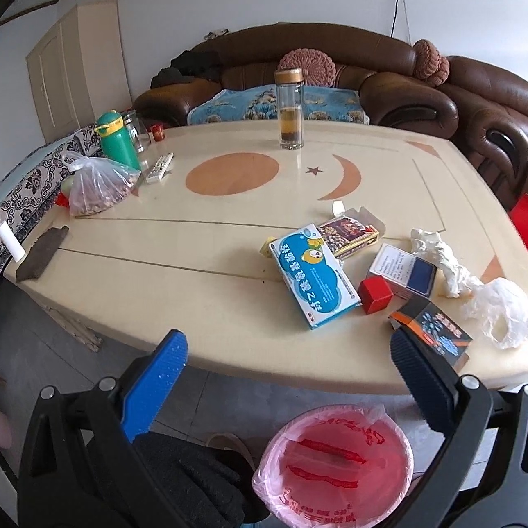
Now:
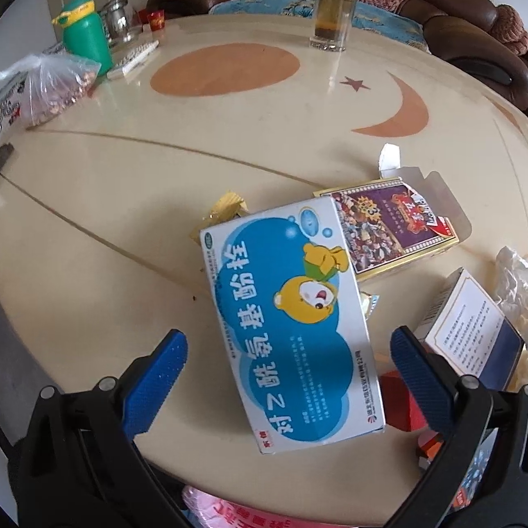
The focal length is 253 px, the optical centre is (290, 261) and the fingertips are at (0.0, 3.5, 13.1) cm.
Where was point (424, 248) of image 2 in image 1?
[360, 239]
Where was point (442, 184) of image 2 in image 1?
[366, 211]
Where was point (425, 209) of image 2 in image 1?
[358, 224]
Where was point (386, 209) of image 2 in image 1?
[339, 228]
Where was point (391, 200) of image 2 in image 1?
[340, 225]
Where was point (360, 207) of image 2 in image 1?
[327, 231]
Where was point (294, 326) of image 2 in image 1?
[310, 265]
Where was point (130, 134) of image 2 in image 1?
[190, 219]
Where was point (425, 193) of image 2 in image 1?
[358, 217]
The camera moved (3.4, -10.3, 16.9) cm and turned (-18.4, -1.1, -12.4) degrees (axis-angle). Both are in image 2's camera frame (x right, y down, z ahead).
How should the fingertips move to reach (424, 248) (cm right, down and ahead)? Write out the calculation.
Same point in image 1: (360, 239)
Lens distortion: noticeable, but triangulation still works here
With the camera's turn undone = (360, 239) rotated by (18.4, 1.1, 12.4) degrees = (383, 170)
Parallax in y = 170 - 248 = -78 px
Pixels from centre = 170 - 261 = -91 px
Depth = (focal length × move down - pixels from centre × move ahead) / parallax = (253 × (-10.3) - (-91) × 16.9) / (-78) = (-2605.9 - (-1537.9)) / (-78) = -1068 / (-78) = 13.7 cm
Right of the camera ≈ 8.0 cm
Down from the camera ≈ -0.7 cm
From the fingertips = (right, down, depth) - fingertips = (8.0, -0.7, 13.7) - (0.0, 3.5, 13.1) = (8.0, -4.2, 0.6) cm
Between the fingers? no
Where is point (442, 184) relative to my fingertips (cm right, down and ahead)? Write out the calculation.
Same point in image 1: (366, 211)
Lens distortion: too large to triangulate
Depth by eye ≈ 16.0 cm
Right of the camera ≈ 11.4 cm
Down from the camera ≈ -5.8 cm
From the fingertips = (right, down, depth) - fingertips = (11.4, -5.8, 16.0) - (0.0, 3.5, 13.1) = (11.4, -9.3, 2.9) cm
Between the fingers? no
